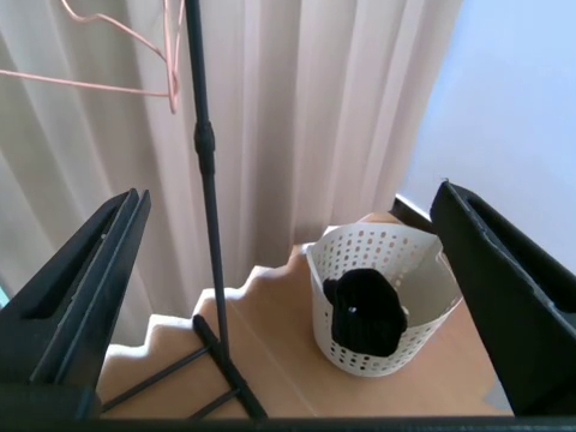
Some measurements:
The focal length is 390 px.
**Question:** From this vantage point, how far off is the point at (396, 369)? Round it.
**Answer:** 47 inches

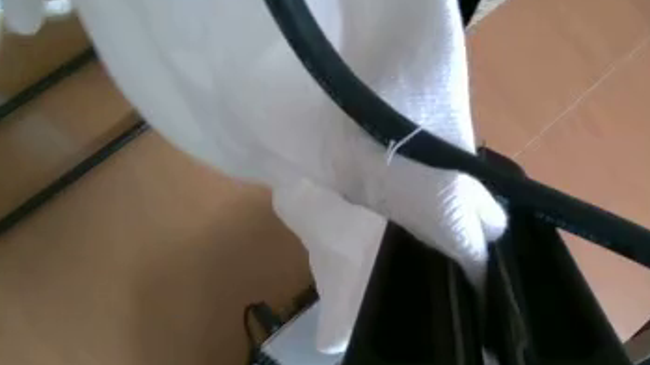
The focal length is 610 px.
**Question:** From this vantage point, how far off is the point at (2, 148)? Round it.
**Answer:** 47 inches

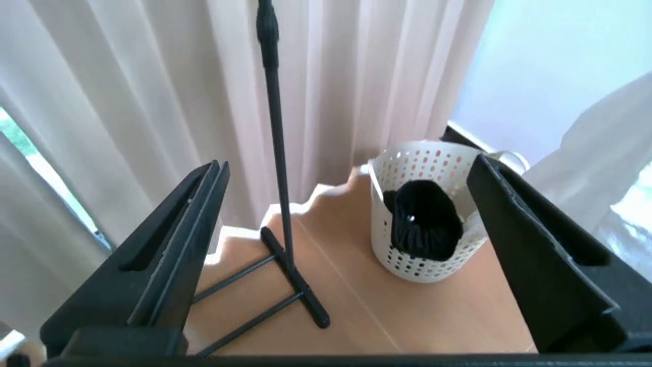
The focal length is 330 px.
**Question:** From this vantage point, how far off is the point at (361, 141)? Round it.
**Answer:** 51 inches

